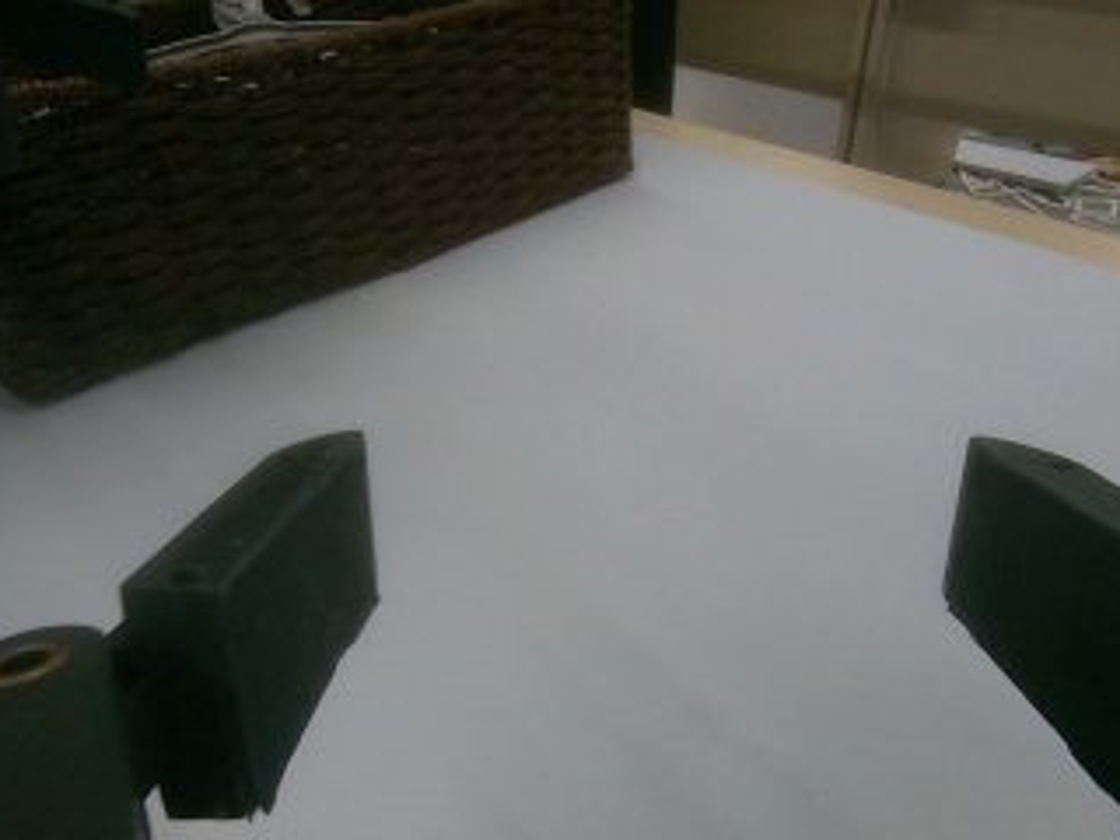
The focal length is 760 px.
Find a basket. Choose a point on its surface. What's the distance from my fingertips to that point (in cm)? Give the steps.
Where the fingertips would meet: pixel (650, 464), depth ≈ 11.2 cm
Basket: pixel (222, 194), depth ≈ 34.7 cm
Forward = object depth - fingertip depth = 34.7 - 11.2 = 23.5 cm
Right of the fingertips ≈ -17.7 cm
Down from the fingertips ≈ -11.0 cm
Straight-line distance = √(forward² + right² + down²) = √(23.5² + (-17.7)² + (-11.0)²) = 31.4 cm
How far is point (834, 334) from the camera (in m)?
0.354
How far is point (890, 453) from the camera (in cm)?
28.7
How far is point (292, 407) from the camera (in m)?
0.324
